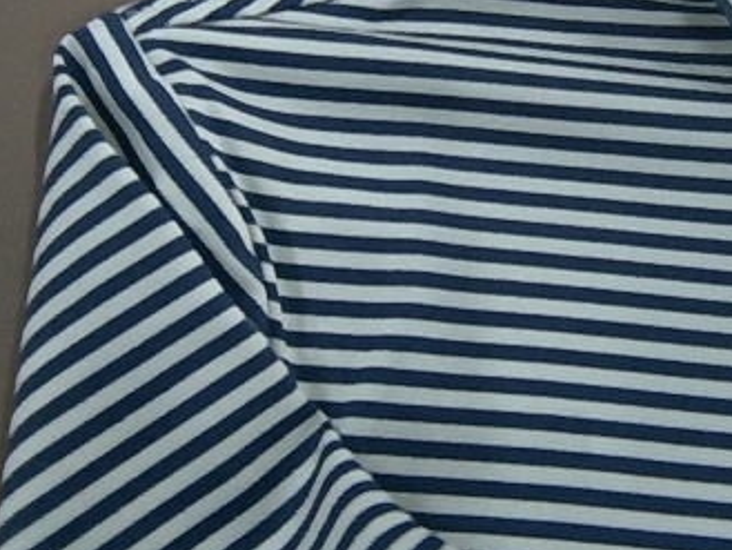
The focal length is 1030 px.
I want to know how far the point at <301, 390> is from the camera. (Unit: centimetres) Format: JSON Answer: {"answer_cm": 19.1}
Q: distance between the point at <301, 390> and the point at <368, 16> in centimetres? Format: JSON Answer: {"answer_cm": 7.7}
How far does the point at <368, 16> lie from the point of view of this shot in centimetres? Format: JSON Answer: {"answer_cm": 21.0}
How far is the point at <635, 539> from me, looking through this camera in centimetres? Format: JSON Answer: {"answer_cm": 19.0}
In this picture, how far from the camera is the point at <628, 70> in centimetres? Format: JSON Answer: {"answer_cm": 21.0}
Measure the point at <154, 81> to the point at <528, 72>, straight line. (Unit: centimetres) Format: JSON Answer: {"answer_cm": 7.5}
In this picture, how far from the camera is the point at <528, 72> in centimetres? Format: JSON Answer: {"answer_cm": 20.8}
Estimate the distance between the camera and the point at <154, 81>. (Unit: centimetres) Format: JSON Answer: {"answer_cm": 20.1}
